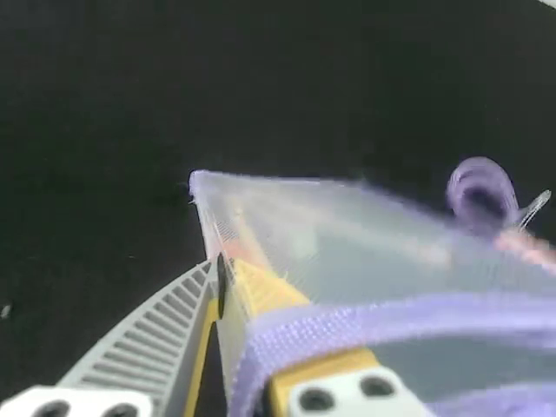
Give the depth of pixel (341,115) relative to the camera.
about 28.4 cm

what's the real distance pixel (446,39) to pixel (341,115)
about 10.0 cm

I need to know which is nearer the camera, pixel (81,96) or pixel (486,103).
pixel (81,96)

Say how far pixel (81,96) is from pixel (486,103).
about 29.2 cm

distance camera pixel (89,109)
about 25.6 cm

Using depth, how far is pixel (514,96) from pixel (89,109)?
about 31.3 cm

Camera-to-pixel (514,96) range?
about 30.8 cm

i need the depth for pixel (433,29)
about 29.1 cm

